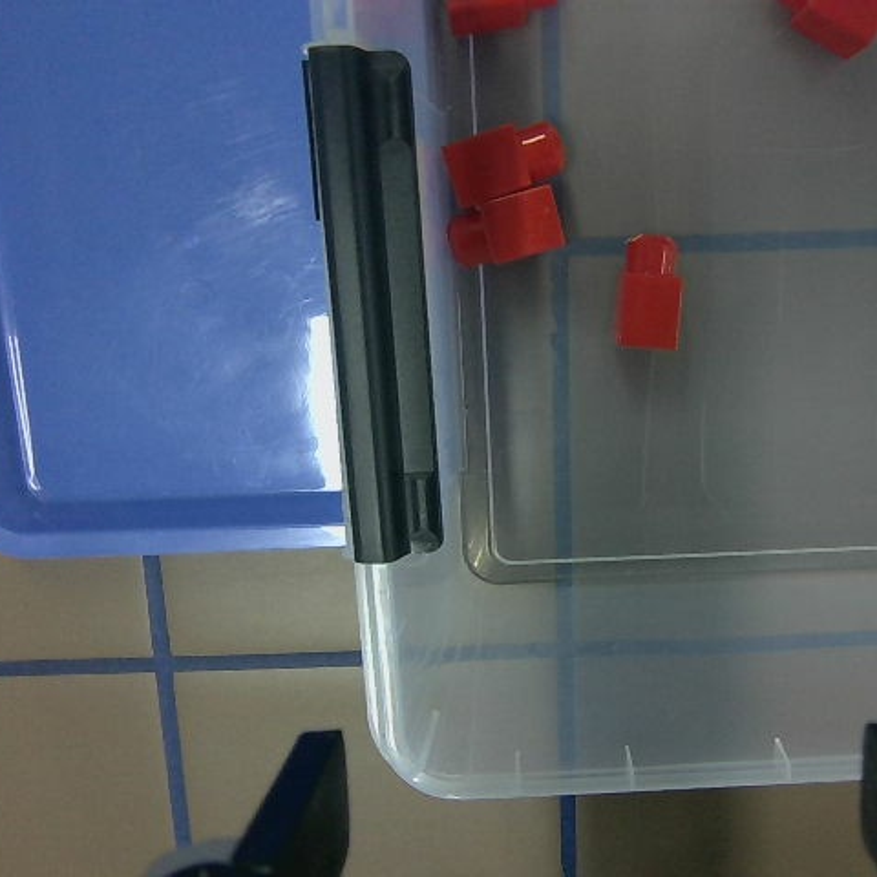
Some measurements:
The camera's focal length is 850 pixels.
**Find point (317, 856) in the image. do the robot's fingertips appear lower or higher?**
higher

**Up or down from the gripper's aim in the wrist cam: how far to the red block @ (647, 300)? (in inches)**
3.9 inches up

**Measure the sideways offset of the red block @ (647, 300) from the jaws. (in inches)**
1.7 inches to the right

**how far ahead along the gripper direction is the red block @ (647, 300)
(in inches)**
11.1 inches

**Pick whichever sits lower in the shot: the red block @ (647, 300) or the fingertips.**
the fingertips

